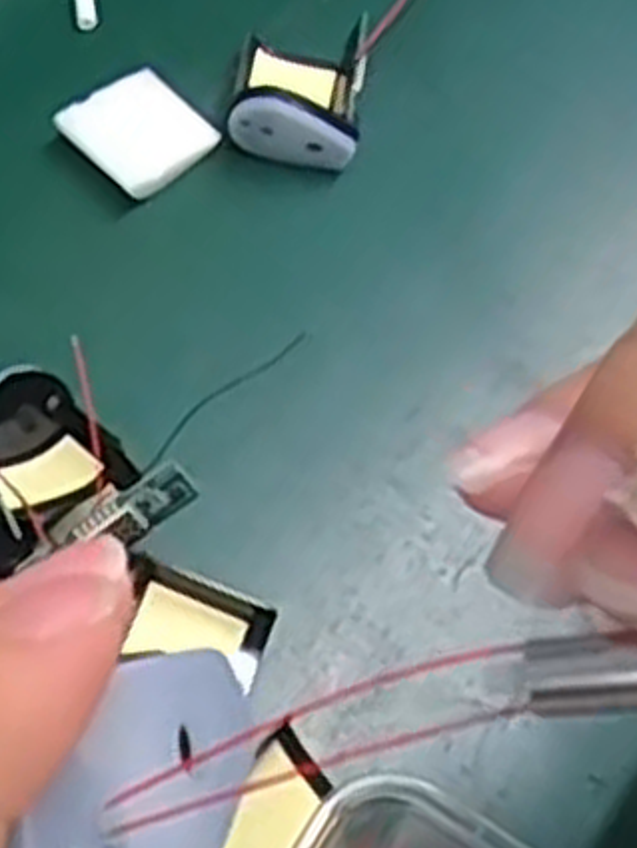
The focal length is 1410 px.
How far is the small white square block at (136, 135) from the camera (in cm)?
40.2
